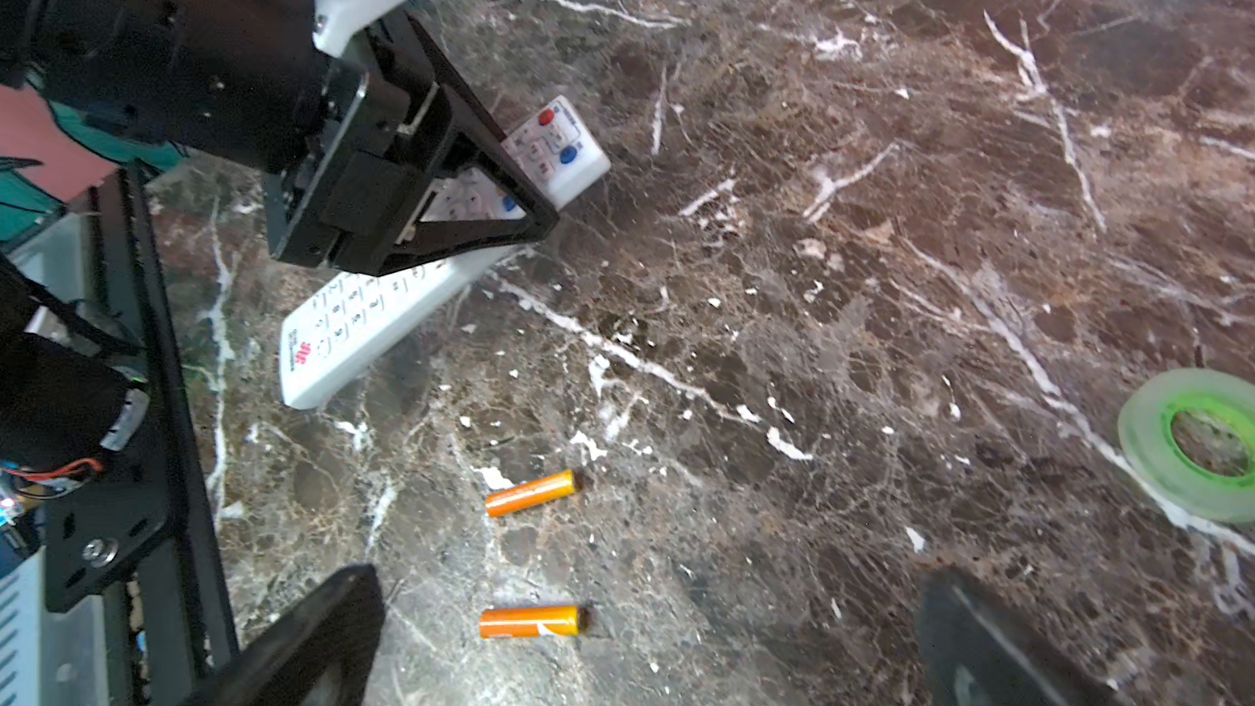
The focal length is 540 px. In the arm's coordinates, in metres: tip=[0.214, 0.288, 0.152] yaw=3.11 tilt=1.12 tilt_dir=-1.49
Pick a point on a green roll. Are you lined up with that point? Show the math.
Green roll: at (1217, 448)
Spot straight below the gripper: (729, 659)
Offset right in the image: about 0.185 m
Offset up in the image: about 0.054 m
Image right, in the arm's axes = (cos(yaw), sin(yaw)) = (cos(3.11), sin(3.11)) = (-1.000, 0.032)
Image up, in the arm's axes = (-sin(yaw), cos(yaw)) = (-0.032, -1.000)
Move = offset right * image right + offset up * image up = 0.185 * (-1.000, 0.032) + 0.054 * (-0.032, -1.000) = (-0.187, -0.048) m
New position = tip + move = (0.214, 0.288) + (-0.187, -0.048) = (0.027, 0.240) m
Length of the move = sqrt((-0.187)^2 + (-0.048)^2) = 0.193 m
Lined up (within 0.02 m)? 0.193 >= 0.02, so no
